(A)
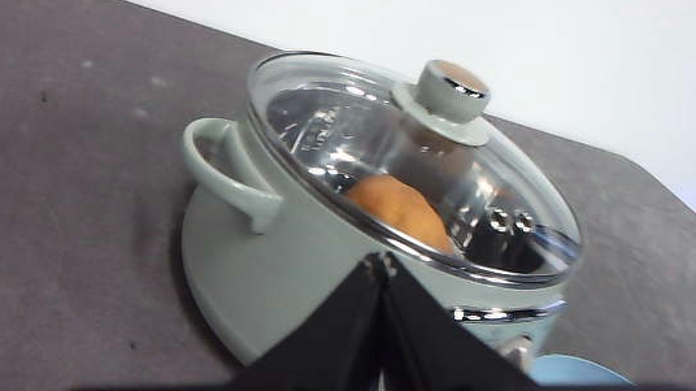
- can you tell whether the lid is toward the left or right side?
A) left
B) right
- B
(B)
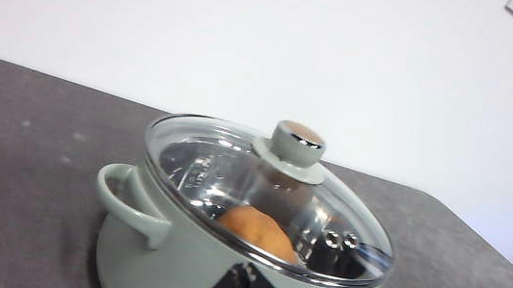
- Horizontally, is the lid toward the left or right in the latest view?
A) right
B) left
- A
